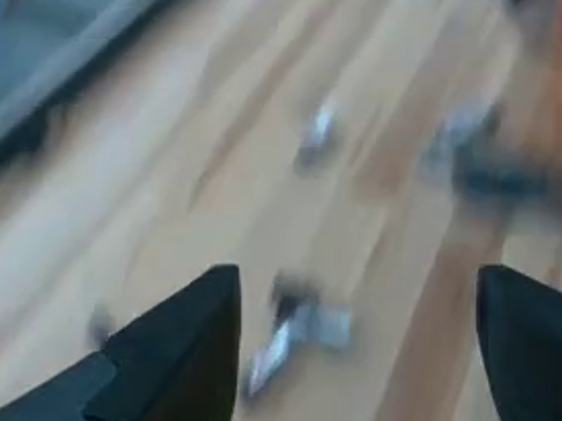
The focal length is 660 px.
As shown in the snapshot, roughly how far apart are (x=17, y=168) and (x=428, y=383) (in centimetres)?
33.8

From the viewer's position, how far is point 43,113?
0.534 m

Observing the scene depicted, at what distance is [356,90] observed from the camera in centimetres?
58.6

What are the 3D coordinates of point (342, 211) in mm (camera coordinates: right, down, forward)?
(47, 0, 500)

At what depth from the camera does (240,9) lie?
2.155 ft

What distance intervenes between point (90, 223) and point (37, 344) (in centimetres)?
9.7

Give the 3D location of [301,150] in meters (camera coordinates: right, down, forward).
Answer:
(0.017, -0.049, 0.538)

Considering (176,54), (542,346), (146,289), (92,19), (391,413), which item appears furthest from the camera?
(92,19)

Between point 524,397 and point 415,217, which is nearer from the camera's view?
point 524,397

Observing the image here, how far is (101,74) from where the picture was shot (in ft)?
1.901

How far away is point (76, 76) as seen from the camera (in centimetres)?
56.4

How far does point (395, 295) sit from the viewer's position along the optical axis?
455 millimetres

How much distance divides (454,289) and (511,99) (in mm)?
222

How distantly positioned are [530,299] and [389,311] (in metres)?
0.362

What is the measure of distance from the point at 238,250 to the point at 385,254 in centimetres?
10.5

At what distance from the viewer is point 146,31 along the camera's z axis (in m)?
0.622

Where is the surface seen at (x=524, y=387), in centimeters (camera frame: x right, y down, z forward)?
(3.3, 2.4, 8.9)

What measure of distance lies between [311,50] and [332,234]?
218mm

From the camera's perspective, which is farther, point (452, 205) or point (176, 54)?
point (176, 54)

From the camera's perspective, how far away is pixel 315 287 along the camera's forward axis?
1.497 feet

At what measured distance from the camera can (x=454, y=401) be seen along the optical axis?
0.408 metres

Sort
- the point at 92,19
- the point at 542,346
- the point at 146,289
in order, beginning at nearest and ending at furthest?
1. the point at 542,346
2. the point at 146,289
3. the point at 92,19

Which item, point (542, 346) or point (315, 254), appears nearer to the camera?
point (542, 346)
